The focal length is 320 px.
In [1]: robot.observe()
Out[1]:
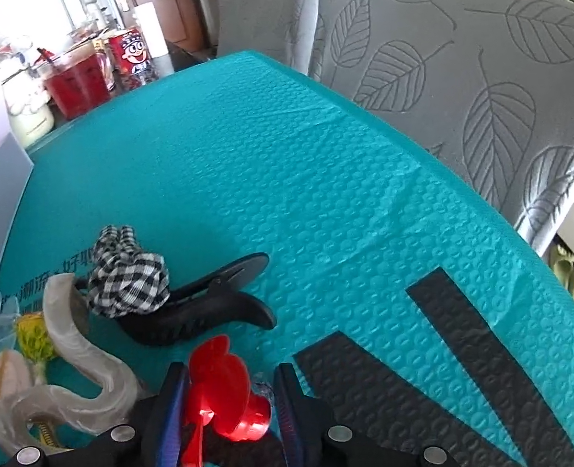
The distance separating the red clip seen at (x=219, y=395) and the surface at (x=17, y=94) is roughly 46 centimeters.
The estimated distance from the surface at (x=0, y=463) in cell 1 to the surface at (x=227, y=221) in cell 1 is 19 centimeters.
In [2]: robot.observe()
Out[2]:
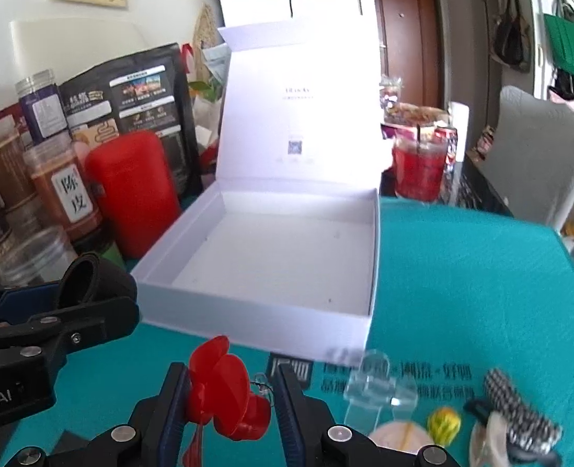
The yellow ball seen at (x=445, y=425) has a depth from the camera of 17 centimeters.
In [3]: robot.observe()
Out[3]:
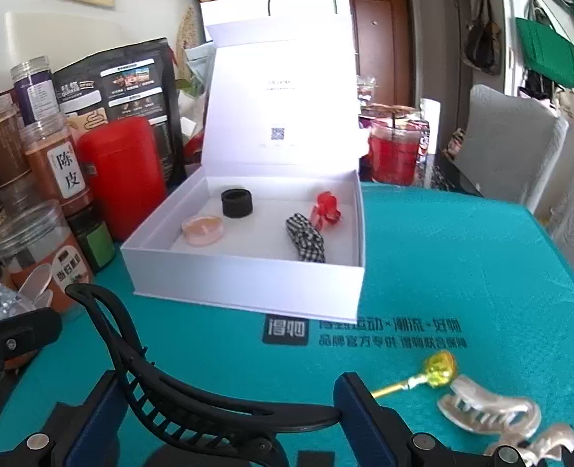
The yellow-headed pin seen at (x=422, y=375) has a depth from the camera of 20 centimeters.
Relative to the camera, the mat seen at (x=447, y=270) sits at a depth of 32 centimeters.
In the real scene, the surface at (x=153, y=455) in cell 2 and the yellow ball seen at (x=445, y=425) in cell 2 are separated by 20 centimeters, point to point.
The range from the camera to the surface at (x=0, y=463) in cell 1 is 8 centimeters.
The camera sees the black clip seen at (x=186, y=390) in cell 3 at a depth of 10 centimeters.
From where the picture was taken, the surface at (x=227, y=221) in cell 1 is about 18 centimeters away.
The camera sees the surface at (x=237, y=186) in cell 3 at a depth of 46 centimeters.
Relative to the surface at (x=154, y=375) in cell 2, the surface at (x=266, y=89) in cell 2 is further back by 19 centimeters.
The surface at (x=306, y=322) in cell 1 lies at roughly 14 centimeters from the camera.
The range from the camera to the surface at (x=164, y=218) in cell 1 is 19 centimeters.
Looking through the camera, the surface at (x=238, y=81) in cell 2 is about 45 centimeters away.
